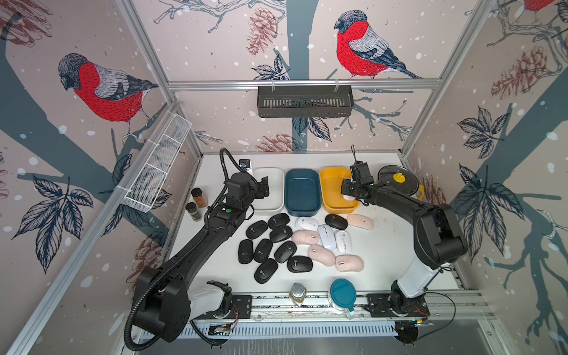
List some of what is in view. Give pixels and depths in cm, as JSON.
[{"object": "black mouse", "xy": [281, 233], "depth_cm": 89.6}, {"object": "teal storage box", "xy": [302, 187], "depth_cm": 107.6}, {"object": "black mouse top", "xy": [278, 220], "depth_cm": 94.0}, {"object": "brown spice jar", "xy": [200, 199], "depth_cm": 96.7}, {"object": "black mouse", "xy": [245, 247], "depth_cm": 86.4}, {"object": "glass pot lid yellow knob", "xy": [396, 179], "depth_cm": 94.1}]
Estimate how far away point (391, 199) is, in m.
0.610
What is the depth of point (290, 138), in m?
1.219
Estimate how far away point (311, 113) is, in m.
1.064
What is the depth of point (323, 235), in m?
0.897
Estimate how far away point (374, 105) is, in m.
1.054
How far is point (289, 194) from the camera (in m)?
1.042
